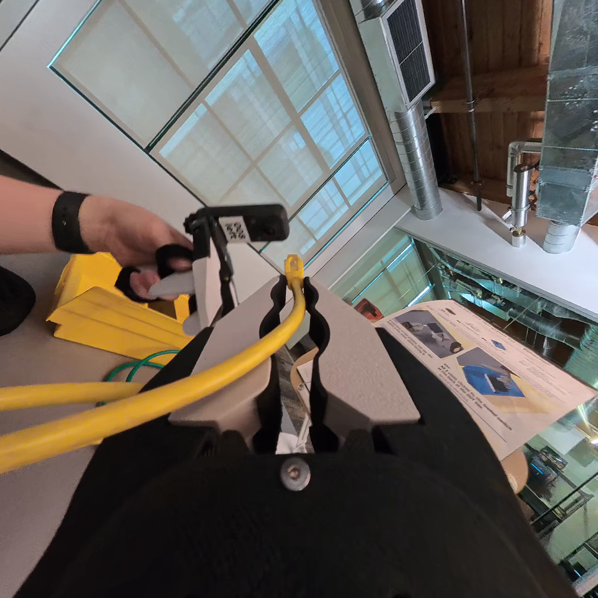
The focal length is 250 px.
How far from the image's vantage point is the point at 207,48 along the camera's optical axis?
83.82 inches

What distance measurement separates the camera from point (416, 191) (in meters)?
3.051

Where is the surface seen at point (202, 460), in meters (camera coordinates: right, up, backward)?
(-0.020, -0.034, -0.053)

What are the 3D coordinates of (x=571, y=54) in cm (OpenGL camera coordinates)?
(138.3, 123.8, -127.1)

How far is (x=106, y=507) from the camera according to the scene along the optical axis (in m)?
0.049

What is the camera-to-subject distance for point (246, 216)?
0.945 feet

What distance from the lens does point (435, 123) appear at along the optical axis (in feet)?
9.829

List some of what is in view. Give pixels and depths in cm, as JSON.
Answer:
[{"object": "timber ceiling", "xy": [491, 81], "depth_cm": 218.8}]

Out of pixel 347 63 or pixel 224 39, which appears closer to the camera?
pixel 224 39

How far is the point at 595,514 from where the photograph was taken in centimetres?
381.5

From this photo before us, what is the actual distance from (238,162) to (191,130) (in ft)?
1.639

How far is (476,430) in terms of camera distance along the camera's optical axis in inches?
2.44

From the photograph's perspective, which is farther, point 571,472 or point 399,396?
point 571,472

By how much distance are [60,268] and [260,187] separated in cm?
277.6

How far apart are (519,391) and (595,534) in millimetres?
6212

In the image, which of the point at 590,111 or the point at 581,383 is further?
the point at 590,111

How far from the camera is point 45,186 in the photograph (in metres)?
2.063

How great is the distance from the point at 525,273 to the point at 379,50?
234.8 cm
